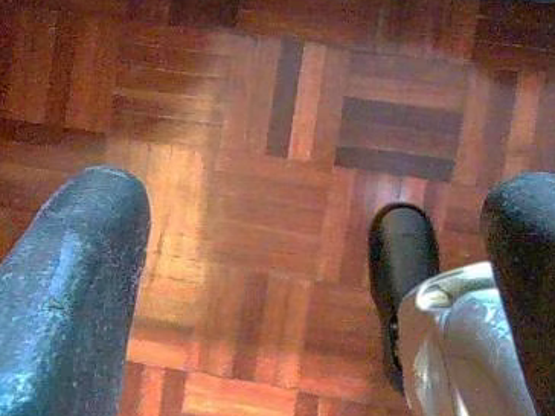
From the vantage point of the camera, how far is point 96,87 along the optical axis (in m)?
0.702

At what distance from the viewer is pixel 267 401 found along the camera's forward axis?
0.733 meters

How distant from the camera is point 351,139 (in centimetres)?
68.5

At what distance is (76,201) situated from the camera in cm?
8.4

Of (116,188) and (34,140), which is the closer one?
(116,188)

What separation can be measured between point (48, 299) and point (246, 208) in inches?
25.24

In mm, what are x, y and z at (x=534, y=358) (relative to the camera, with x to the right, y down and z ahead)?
(36, 21, 88)

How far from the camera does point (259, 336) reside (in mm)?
722

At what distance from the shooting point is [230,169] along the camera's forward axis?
700 mm

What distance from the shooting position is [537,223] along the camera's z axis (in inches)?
3.51

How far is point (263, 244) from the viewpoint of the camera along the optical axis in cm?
70.8

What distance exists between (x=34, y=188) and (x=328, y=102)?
36.2 cm

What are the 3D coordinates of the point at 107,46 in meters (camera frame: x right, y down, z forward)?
(-0.196, -0.186, 0.693)

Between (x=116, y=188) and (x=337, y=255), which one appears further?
(x=337, y=255)

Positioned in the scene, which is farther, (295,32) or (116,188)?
(295,32)

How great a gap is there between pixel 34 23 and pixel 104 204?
69.7 cm

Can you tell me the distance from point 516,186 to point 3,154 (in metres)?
0.728

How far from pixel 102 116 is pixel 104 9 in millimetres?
122

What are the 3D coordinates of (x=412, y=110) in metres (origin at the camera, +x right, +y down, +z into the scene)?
(0.149, -0.109, 0.675)

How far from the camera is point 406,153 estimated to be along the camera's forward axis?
682 millimetres

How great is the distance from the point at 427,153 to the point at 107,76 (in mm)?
374
